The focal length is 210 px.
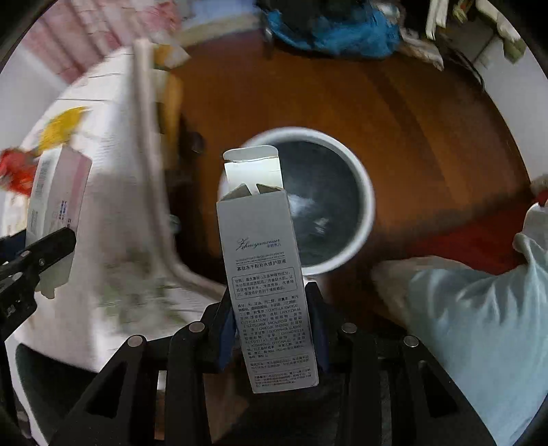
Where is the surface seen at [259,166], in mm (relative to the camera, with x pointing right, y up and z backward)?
(-8, 40, -124)

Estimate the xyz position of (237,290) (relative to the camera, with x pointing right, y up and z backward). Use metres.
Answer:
(-0.016, -0.027, -0.096)

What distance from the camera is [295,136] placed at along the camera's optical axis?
345mm

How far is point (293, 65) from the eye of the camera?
2.234ft

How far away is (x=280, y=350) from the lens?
3.54 inches

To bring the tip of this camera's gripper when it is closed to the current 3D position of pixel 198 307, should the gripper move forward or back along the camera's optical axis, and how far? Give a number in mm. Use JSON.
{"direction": "forward", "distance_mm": 125}

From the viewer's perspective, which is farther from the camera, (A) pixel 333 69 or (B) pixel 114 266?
(A) pixel 333 69

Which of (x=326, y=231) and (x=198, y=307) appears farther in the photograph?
(x=326, y=231)

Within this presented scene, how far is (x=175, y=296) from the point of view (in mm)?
252

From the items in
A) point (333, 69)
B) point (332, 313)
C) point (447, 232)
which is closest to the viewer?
point (332, 313)

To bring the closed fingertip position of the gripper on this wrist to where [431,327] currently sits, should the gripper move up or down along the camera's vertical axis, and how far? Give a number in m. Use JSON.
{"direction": "down", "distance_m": 0.052}

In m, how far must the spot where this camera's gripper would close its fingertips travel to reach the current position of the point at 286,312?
0.037

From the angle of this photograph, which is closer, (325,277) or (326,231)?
(326,231)

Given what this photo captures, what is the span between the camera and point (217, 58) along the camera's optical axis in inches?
28.16

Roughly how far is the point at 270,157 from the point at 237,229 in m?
0.052

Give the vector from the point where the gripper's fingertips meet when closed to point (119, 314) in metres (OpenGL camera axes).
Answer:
(-0.157, -0.045, -0.032)

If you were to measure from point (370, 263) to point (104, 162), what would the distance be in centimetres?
64.1

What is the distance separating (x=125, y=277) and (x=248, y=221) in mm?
180

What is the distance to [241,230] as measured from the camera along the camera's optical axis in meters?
0.101

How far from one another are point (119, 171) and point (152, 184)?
0.251ft

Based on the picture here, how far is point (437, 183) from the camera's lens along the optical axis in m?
0.584

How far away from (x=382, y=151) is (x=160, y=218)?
681 mm

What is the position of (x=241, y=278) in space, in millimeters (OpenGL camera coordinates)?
(-14, -21, -97)

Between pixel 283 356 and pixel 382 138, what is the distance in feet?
2.487

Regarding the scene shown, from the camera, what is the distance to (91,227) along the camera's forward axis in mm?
162

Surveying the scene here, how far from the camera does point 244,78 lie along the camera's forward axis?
26.88 inches

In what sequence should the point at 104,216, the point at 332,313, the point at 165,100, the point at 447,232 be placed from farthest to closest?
1. the point at 447,232
2. the point at 165,100
3. the point at 104,216
4. the point at 332,313
